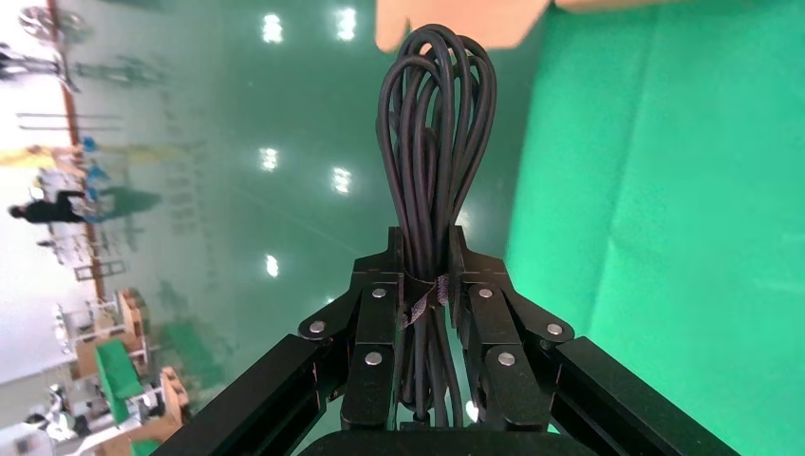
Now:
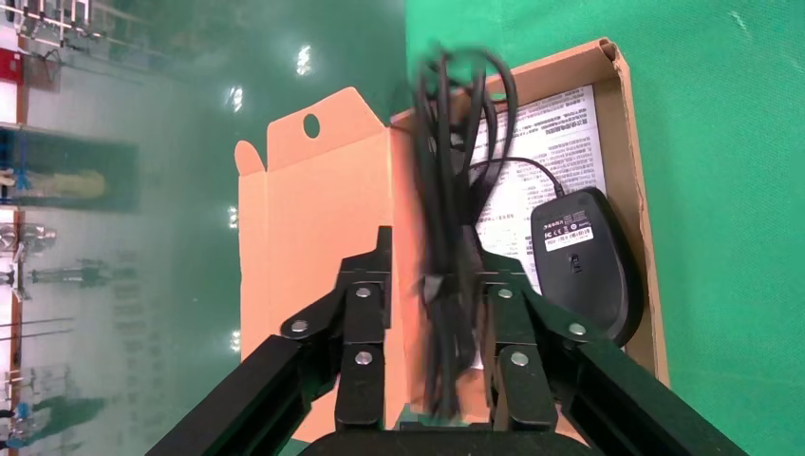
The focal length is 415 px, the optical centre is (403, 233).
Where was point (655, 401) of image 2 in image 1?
on the gripper
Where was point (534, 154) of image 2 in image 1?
out of view
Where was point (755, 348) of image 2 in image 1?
out of view
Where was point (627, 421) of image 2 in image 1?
on the gripper
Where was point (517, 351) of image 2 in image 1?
on the gripper
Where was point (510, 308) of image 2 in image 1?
on the gripper
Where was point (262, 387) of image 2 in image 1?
on the gripper
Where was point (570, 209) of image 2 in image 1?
out of view
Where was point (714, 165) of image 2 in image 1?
out of view
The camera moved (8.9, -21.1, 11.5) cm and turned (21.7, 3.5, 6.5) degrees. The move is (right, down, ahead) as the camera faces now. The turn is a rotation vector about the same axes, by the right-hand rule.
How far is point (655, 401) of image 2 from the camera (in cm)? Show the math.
Same point in image 1: it moves with the camera, so can't triangulate
Estimated depth: about 8.4 cm
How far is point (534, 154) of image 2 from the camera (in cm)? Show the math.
Same point in image 1: out of view, so can't triangulate
Estimated depth: about 30.8 cm
